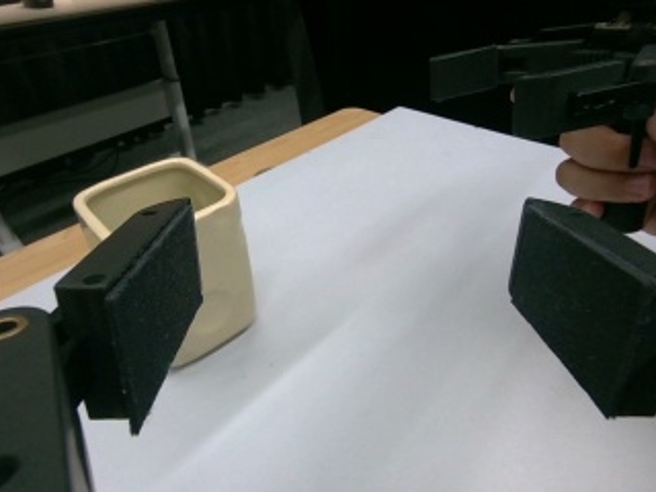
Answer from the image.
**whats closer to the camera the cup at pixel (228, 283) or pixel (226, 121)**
The cup at pixel (228, 283)

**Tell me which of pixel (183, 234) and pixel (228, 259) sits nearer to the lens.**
Pixel (183, 234)

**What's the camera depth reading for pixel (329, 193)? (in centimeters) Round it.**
Around 47 cm

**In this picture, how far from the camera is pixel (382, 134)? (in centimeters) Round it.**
Around 60 cm

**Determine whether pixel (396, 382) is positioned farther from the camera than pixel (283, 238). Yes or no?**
No

